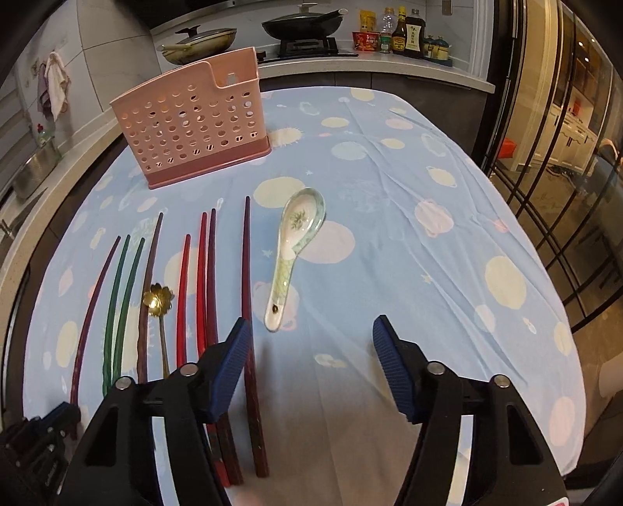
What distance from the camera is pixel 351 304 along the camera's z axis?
0.536 ft

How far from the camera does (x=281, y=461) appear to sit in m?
0.105

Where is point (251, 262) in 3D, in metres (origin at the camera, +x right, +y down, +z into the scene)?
(-0.049, 0.001, 0.188)

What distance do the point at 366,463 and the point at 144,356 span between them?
0.563ft

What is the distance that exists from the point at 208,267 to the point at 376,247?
5.44 inches

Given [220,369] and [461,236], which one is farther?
[461,236]

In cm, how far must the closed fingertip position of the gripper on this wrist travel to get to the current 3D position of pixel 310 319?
3.0

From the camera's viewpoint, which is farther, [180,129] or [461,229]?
[180,129]

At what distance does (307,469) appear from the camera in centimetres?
10.1

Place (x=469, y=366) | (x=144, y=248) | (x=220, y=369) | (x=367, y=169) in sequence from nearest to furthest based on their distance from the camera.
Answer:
(x=220, y=369) → (x=469, y=366) → (x=144, y=248) → (x=367, y=169)

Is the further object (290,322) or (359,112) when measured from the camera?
(359,112)

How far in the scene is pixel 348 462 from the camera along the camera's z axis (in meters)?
0.103

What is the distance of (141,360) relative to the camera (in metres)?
0.139

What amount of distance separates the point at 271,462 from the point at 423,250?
0.191 metres

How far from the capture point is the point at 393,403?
4.81 inches

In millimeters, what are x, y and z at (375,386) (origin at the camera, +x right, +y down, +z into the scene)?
(38, 76, 130)

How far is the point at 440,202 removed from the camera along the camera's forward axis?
220 mm

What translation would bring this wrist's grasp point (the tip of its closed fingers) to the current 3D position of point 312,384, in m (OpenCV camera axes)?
(-0.002, 0.038, 0.004)

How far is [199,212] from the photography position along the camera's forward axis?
0.230 m

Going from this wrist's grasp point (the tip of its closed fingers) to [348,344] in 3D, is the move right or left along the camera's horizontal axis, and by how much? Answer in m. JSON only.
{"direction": "right", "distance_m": 0.021}

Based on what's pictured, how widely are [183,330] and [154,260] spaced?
0.087 metres

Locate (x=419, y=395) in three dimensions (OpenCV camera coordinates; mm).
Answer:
(35, 44, 65)

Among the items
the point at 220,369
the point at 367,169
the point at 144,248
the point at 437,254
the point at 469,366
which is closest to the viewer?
the point at 220,369

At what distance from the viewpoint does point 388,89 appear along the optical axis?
61.7 centimetres

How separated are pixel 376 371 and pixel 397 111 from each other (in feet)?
1.464

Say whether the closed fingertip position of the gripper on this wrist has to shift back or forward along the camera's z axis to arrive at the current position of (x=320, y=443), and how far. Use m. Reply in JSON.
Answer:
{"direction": "back", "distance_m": 0.018}

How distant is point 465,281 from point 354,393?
4.81 inches
